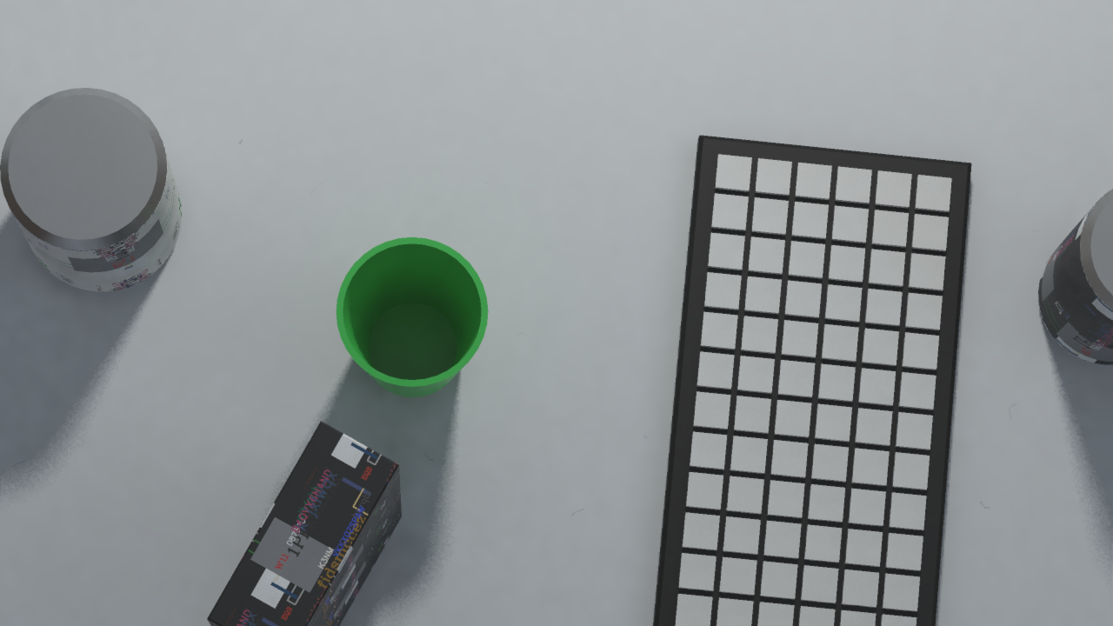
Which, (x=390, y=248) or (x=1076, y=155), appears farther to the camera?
(x=1076, y=155)

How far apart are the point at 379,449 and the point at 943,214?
28.9cm

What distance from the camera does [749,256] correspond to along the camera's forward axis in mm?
1741

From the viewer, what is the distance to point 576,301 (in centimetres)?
174.8

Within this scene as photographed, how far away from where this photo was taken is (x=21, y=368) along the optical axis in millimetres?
1733

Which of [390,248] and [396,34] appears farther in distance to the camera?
[396,34]

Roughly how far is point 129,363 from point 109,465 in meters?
0.049

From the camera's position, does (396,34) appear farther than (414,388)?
Yes

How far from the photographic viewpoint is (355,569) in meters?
1.626

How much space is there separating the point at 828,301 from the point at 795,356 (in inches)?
1.19

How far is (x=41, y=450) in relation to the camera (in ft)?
5.665

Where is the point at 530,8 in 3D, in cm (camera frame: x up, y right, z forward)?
(14.6, -1.2, 177.2)

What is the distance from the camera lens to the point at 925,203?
1745 millimetres

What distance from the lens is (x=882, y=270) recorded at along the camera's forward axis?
1739 mm

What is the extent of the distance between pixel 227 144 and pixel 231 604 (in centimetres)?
29.9

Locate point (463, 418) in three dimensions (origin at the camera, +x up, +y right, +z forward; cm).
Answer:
(-5.0, -4.4, 173.6)

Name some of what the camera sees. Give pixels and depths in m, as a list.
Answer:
- can (91, 189): 1.637 m

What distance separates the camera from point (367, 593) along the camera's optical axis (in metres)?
1.720
